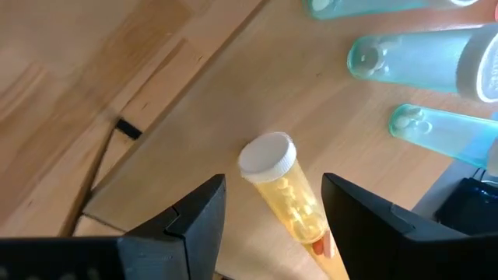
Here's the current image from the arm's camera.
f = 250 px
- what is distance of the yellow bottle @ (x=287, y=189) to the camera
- 0.111 meters
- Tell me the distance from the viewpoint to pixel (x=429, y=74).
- 0.097 meters
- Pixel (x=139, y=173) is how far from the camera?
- 0.118 meters
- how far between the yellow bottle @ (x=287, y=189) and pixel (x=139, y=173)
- 0.069 meters
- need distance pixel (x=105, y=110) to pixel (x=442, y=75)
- 0.248 meters
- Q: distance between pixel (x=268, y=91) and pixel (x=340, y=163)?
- 0.074 meters
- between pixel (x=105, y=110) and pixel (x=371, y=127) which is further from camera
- pixel (x=105, y=110)
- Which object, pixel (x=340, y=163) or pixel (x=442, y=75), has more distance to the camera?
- pixel (x=340, y=163)
